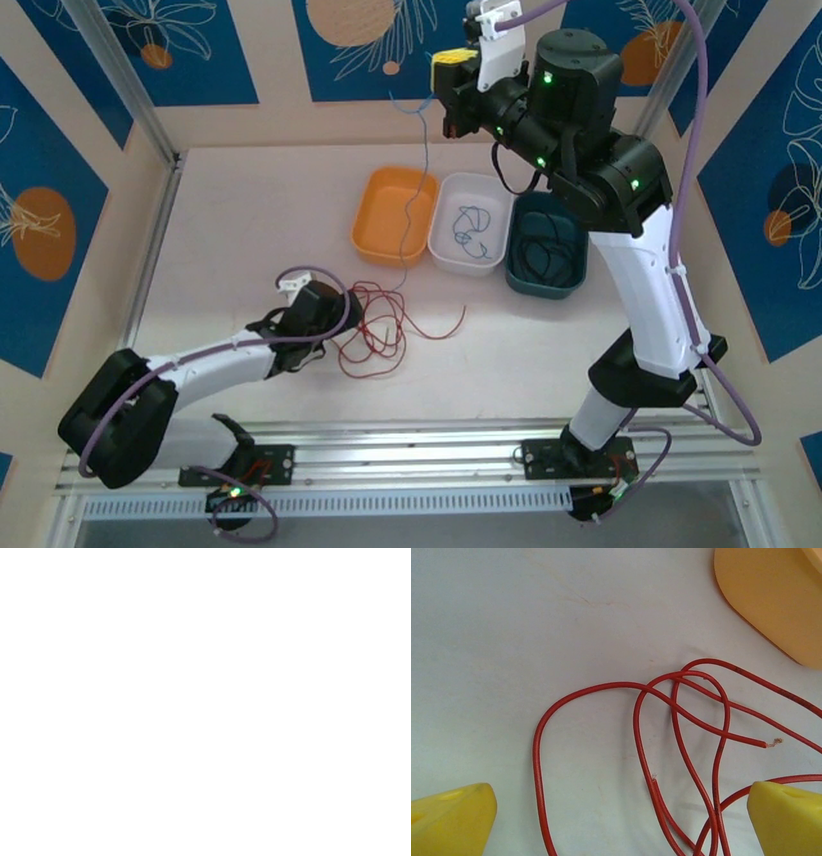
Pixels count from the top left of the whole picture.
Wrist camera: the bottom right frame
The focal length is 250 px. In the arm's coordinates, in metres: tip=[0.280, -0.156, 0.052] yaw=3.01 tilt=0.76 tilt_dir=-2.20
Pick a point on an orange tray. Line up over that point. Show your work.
Orange tray: pixel (777, 599)
Where the gripper would land: (590, 784)
Offset right in the picture ≈ 0.106 m
Offset up in the picture ≈ 0.107 m
Picture right, in the arm's axes = (cos(yaw), sin(yaw)) = (cos(3.01), sin(3.01)) = (-0.991, 0.131)
Picture up, in the arm's axes = (-sin(yaw), cos(yaw)) = (-0.131, -0.991)
Move = offset right × picture right + offset up × picture up = 0.106 × (-0.991, 0.131) + 0.107 × (-0.131, -0.991) = (-0.119, -0.092) m
New position = tip + move = (0.280, -0.156) + (-0.119, -0.092) = (0.161, -0.248) m
Length of the move = √((-0.119)² + (-0.092)²) = 0.150 m
Lined up before moving (within 0.02 m)? 0.150 ≥ 0.02, so no
